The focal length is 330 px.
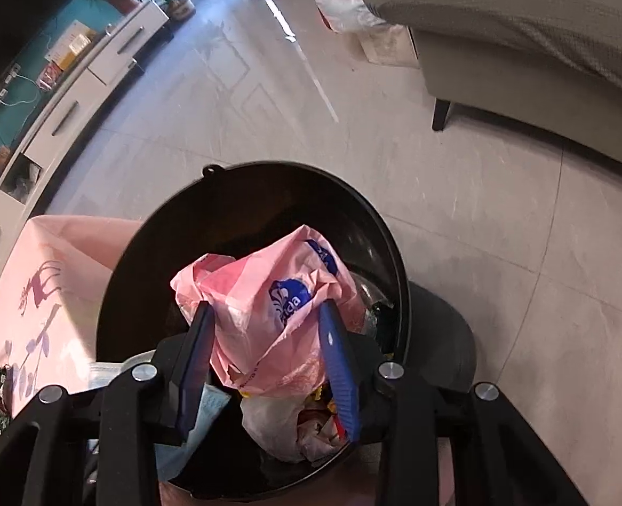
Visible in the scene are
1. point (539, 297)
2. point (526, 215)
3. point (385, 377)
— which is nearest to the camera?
point (385, 377)

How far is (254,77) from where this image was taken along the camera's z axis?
3.402 ft

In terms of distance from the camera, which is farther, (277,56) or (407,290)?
(277,56)

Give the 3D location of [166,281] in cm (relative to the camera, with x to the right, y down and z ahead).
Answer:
(-12.6, 2.7, 26.9)

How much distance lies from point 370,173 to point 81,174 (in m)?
1.499

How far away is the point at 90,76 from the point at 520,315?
209.3 centimetres

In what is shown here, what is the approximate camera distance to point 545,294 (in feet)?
1.546

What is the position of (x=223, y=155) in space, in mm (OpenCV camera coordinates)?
(-257, -287, 918)

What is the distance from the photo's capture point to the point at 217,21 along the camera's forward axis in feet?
4.850

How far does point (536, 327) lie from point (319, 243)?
1.721 ft

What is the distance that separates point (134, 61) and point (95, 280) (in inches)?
69.63

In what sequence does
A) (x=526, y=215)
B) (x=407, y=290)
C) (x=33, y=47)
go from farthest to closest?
(x=33, y=47) > (x=526, y=215) > (x=407, y=290)

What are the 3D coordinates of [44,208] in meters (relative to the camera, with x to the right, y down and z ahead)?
(-1.509, -0.227, 1.413)

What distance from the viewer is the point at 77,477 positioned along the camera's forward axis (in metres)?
0.048

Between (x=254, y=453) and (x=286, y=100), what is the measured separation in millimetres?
916

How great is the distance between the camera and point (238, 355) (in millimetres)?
119

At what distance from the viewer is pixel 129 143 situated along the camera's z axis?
1242mm

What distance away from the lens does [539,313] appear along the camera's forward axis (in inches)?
18.41

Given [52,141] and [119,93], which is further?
[119,93]

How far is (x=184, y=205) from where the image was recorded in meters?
0.241

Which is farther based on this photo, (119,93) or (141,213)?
(119,93)

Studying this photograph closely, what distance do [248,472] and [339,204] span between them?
0.211 m

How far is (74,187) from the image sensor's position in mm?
1344
